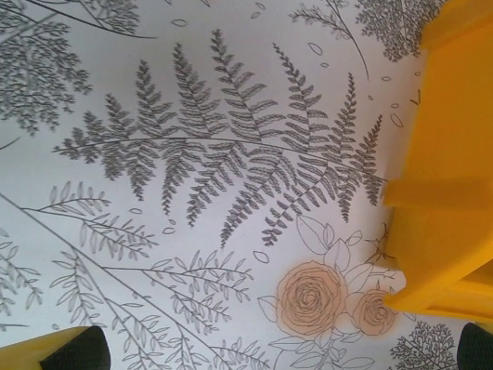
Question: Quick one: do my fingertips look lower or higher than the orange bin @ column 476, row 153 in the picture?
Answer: lower

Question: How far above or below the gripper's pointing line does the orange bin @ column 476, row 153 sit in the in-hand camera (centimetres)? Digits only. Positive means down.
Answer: -2.7

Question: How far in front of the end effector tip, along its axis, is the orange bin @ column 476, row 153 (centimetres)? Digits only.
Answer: 7.6

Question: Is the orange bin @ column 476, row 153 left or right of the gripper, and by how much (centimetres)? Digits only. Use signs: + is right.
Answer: 8.2

